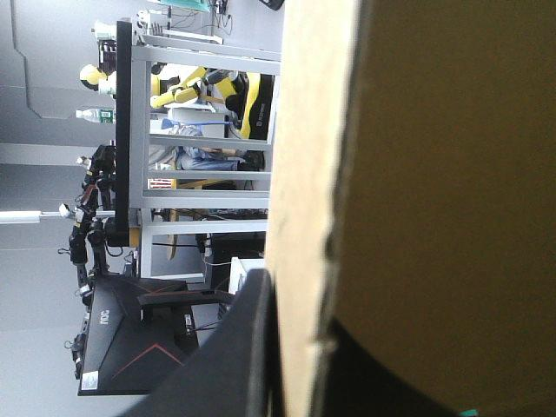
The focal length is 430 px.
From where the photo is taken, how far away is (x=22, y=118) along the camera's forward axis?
4986mm

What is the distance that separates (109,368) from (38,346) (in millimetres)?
1763

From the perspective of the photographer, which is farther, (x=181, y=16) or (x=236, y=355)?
(x=181, y=16)

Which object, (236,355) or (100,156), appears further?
(100,156)

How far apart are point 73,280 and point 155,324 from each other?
2053mm

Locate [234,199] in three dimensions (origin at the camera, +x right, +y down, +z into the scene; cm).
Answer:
(-17.2, 5.4, 188.9)

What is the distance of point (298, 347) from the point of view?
80 mm

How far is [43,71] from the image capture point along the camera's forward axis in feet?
16.013

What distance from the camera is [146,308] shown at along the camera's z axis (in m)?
1.544

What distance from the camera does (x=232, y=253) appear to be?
6.729ft

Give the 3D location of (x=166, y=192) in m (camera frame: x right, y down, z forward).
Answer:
(-0.451, 0.023, 1.803)

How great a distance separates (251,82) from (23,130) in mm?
3374

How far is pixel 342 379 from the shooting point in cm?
6.8

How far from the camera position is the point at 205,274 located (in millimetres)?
2155

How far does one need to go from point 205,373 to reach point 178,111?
3.528 meters

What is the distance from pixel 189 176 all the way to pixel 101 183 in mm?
772

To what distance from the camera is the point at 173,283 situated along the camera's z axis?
69.30 inches

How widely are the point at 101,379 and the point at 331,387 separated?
142.5 centimetres

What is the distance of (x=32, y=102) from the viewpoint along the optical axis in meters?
4.975

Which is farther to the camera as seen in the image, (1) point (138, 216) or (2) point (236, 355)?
(1) point (138, 216)

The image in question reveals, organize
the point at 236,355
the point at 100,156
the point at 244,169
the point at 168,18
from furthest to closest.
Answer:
the point at 168,18, the point at 244,169, the point at 100,156, the point at 236,355

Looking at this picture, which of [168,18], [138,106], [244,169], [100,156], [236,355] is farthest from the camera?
[168,18]

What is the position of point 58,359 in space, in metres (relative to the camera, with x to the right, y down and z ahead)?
(-1.315, 1.055, 2.655)
